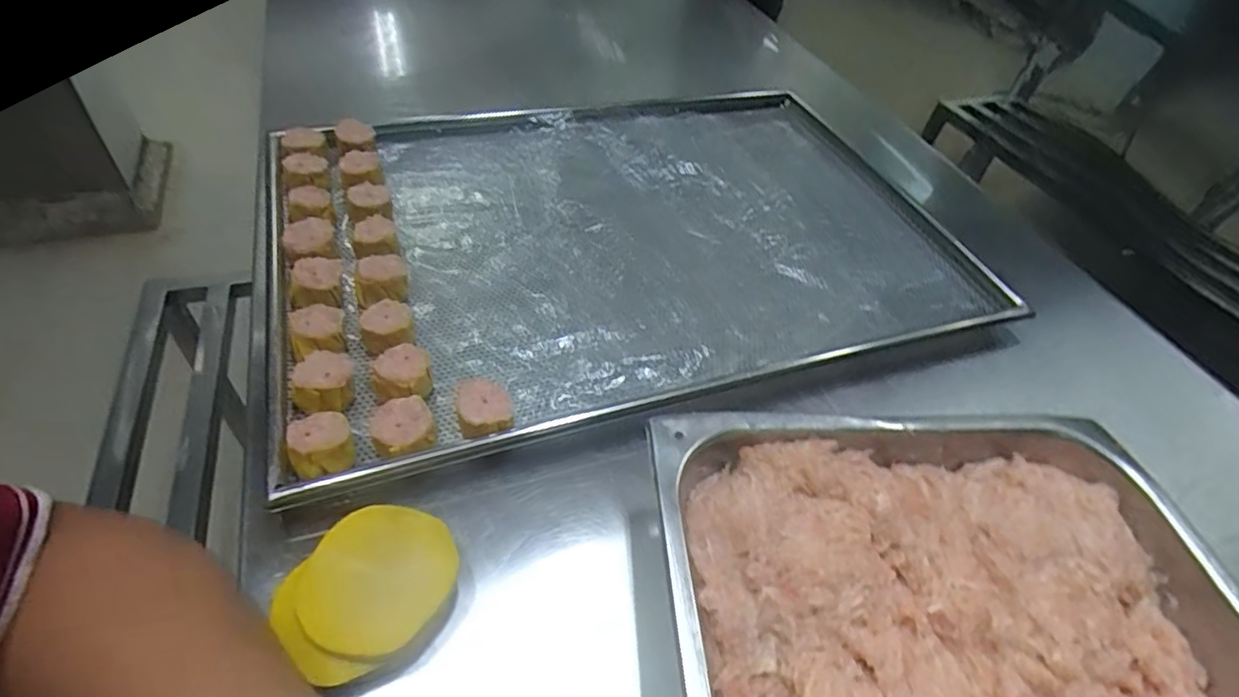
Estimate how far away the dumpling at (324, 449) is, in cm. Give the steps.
Edge pixels: (285, 445), (354, 445)
Actual span: about 4.2 cm
Span in pixels = 354 - 285 = 69 px
Focal length: about 590 px
Depth = focal length * actual span / span in pixels = 590 * 4.2 / 69 = 35.9 cm
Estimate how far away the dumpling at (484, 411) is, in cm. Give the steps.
Edge pixels: (482, 377), (482, 437)
Actual span: about 4.0 cm
Span in pixels = 437 - 377 = 60 px
Depth = focal length * actual span / span in pixels = 590 * 4.0 / 60 = 39.3 cm
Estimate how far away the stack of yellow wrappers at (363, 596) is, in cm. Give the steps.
Edge pixels: (293, 663), (439, 518)
Actual span: about 10.9 cm
Span in pixels = sqrt((439 - 293)^2 + (663 - 518)^2) = 206 px
Depth = focal length * actual span / span in pixels = 590 * 10.9 / 206 = 31.2 cm
